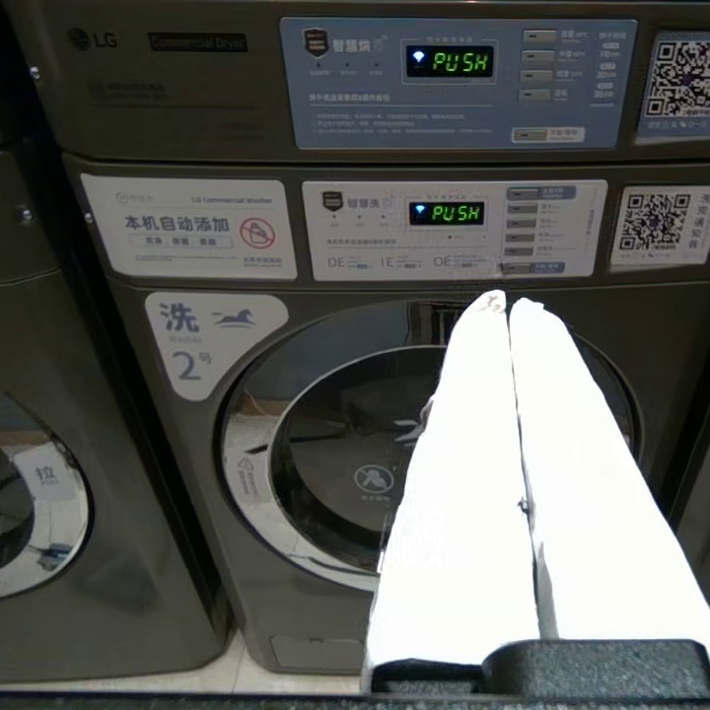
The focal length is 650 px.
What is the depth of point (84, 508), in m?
0.883
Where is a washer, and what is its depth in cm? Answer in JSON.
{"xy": [7, 565], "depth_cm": 93.4}
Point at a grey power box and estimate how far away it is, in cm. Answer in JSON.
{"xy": [213, 80], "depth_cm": 52.0}
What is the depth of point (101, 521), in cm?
90.8
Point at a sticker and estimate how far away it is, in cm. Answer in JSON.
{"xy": [191, 228], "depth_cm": 60.9}
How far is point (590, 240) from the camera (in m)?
0.637
